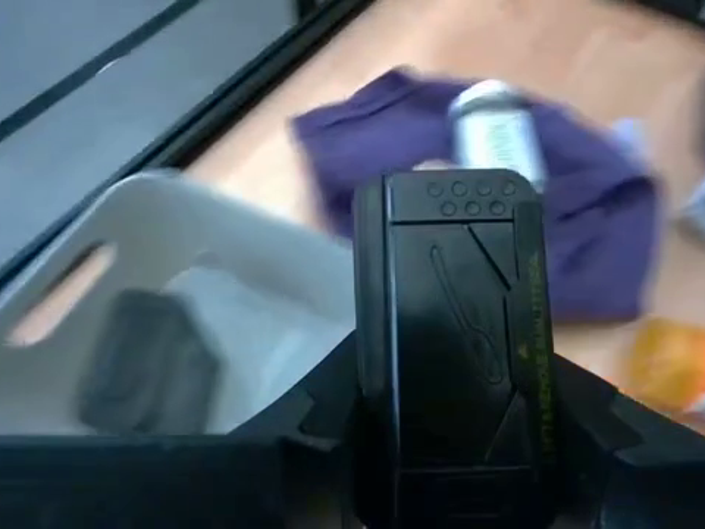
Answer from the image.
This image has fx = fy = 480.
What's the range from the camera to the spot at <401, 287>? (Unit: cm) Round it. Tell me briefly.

Approximately 7 centimetres.

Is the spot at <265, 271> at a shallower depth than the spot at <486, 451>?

no

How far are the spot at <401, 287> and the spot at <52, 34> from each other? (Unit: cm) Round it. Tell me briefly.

Close to 214 centimetres.

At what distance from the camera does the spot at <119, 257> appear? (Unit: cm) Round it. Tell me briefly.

Depth: 25 centimetres.

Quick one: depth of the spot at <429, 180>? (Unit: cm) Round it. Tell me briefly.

Roughly 8 centimetres.

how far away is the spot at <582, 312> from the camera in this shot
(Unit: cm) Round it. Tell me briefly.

The camera is 28 centimetres from the spot at <582, 312>.

